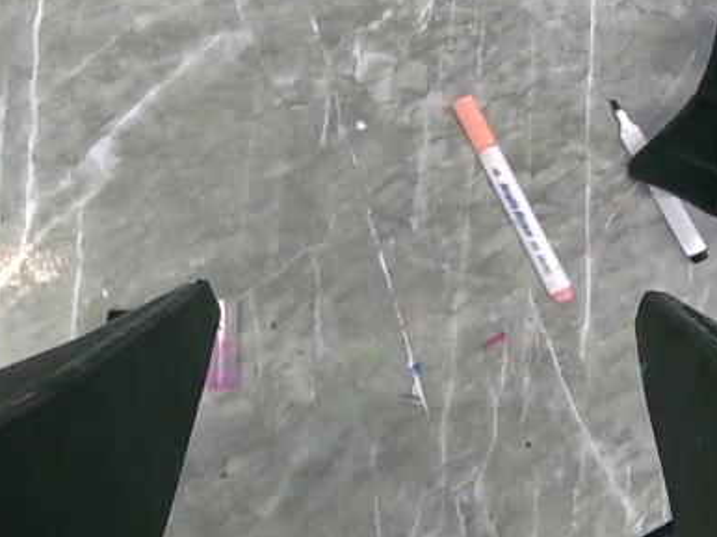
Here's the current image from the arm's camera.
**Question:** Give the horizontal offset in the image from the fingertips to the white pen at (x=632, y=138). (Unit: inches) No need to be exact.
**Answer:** 4 in right

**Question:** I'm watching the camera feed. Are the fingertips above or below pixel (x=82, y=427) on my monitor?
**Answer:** above

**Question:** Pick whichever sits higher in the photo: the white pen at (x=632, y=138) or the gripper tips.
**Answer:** the white pen at (x=632, y=138)

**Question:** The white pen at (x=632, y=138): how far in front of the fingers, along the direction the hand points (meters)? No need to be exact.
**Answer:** around 0.24 m

